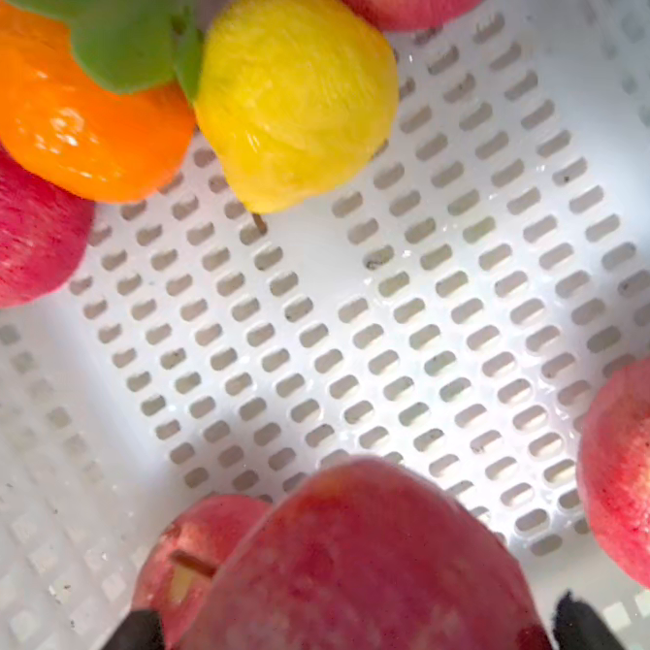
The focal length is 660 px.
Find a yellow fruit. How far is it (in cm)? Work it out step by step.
Location: (299, 79)
Edges: (205, 134), (386, 40)
Apparent size = sqrt((386 - 205)**2 + (134 - 40)**2) = 204 px
Physical size ~ 5.2 cm
Distance = focal length * physical size / apparent size = 660 * 5.2 / 204 = 16.8 cm
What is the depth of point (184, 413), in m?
0.231
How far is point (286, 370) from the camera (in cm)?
22.2
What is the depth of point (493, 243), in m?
0.206
